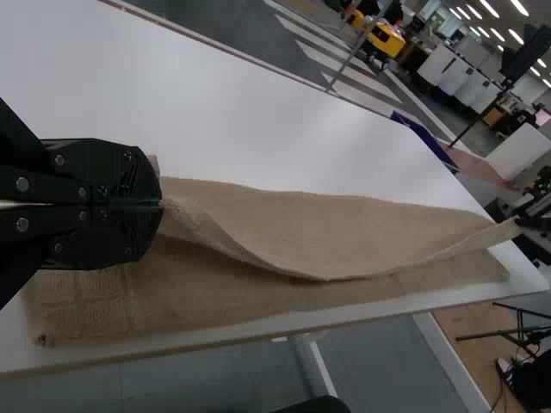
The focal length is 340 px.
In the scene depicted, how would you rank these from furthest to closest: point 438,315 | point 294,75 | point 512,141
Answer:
point 512,141 → point 294,75 → point 438,315

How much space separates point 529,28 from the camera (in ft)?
15.49

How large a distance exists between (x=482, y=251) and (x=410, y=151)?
1.167 ft

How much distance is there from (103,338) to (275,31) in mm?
5185

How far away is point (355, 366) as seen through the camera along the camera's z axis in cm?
134.8

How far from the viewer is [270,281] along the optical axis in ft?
1.13

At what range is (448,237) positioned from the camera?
594mm

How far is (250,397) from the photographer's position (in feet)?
3.44

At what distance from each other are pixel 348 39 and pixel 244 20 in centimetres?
410.0

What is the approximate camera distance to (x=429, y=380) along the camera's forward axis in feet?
4.92

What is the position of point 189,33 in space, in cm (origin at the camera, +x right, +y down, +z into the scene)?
(-75.2, -149.9, 297.1)

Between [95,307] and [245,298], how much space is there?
127mm

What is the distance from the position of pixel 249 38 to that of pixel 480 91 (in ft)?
23.33

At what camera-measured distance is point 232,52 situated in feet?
10.54

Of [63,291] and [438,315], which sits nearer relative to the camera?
[63,291]

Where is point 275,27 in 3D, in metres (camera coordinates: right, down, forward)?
(0.002, -2.587, 4.932)

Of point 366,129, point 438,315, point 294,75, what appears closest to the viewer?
point 366,129

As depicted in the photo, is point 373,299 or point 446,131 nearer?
point 373,299

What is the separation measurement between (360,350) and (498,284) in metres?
0.93

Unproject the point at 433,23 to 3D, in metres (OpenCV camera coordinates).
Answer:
(4.206, -4.773, 8.882)

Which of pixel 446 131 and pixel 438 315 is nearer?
pixel 438 315

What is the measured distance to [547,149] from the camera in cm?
549.8

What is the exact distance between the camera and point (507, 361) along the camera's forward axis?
5.555ft
